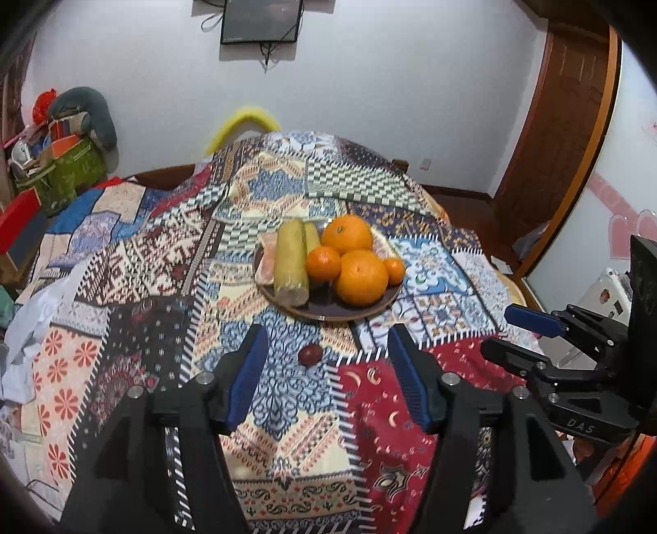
estimated width of the small orange at <361, 284>: 5.2 centimeters
measured distance the patchwork cloth at <169, 297> to the brown plate at <322, 307>: 17.6 centimeters
